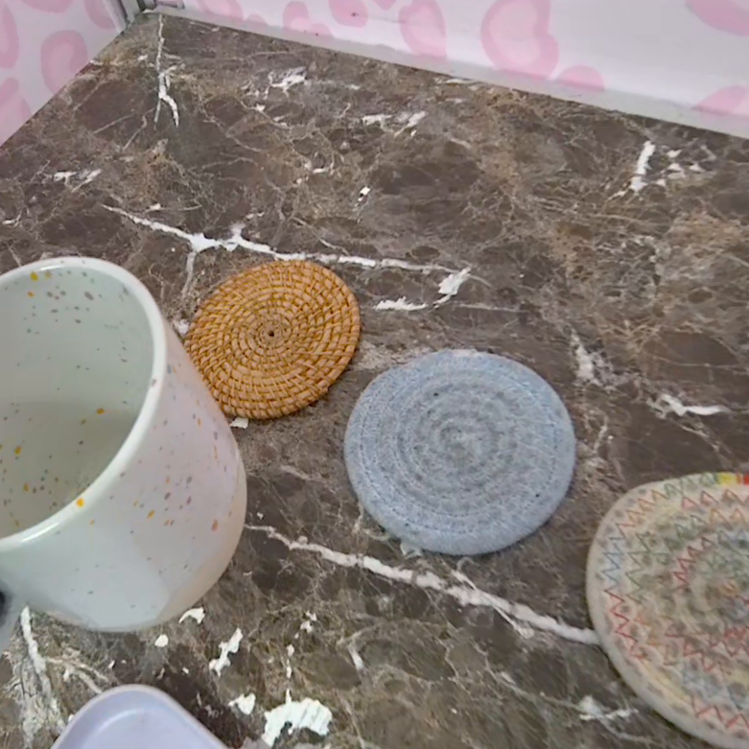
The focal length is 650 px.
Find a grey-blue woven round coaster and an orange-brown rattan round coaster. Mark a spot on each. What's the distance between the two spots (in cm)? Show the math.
Grey-blue woven round coaster: at (459, 449), depth ~ 31.3 cm
Orange-brown rattan round coaster: at (275, 339), depth ~ 37.6 cm
Gap across the image ~ 10.7 cm
Depth gap = 37.6 - 31.3 = 6.3 cm
Straight-line distance = sqrt(gap across the image**2 + depth gap**2) = sqrt(10.7**2 + 6.3**2) = 12.4 cm
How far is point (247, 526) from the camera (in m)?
0.33
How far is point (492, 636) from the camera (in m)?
0.27
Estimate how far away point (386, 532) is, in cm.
30.9
